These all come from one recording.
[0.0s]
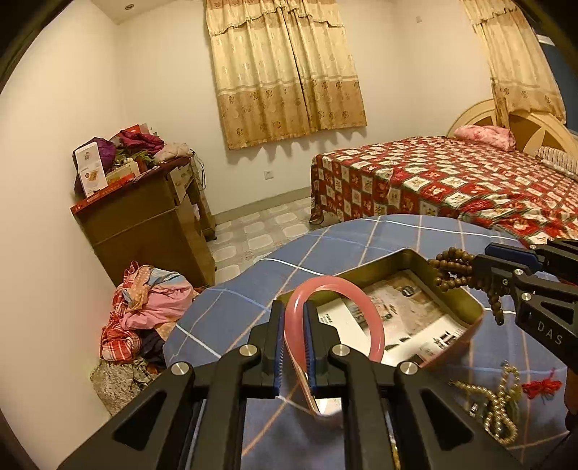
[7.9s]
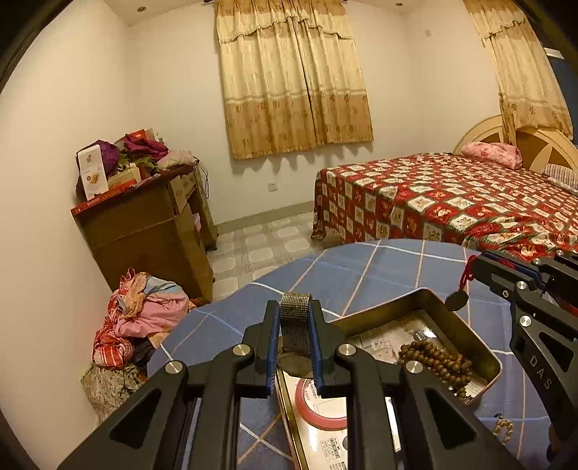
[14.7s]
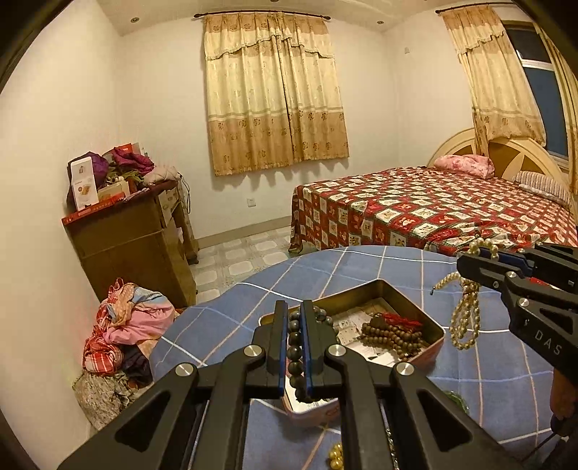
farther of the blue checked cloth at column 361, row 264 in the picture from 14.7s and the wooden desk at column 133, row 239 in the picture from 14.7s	The wooden desk.
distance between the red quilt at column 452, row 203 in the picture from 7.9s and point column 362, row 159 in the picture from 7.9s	198.6 cm.
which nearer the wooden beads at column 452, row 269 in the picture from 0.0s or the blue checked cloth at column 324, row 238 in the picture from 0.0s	The wooden beads.
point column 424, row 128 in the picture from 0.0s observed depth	225.7 cm.
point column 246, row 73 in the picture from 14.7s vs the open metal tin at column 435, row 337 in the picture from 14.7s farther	Point column 246, row 73 in the picture from 14.7s.
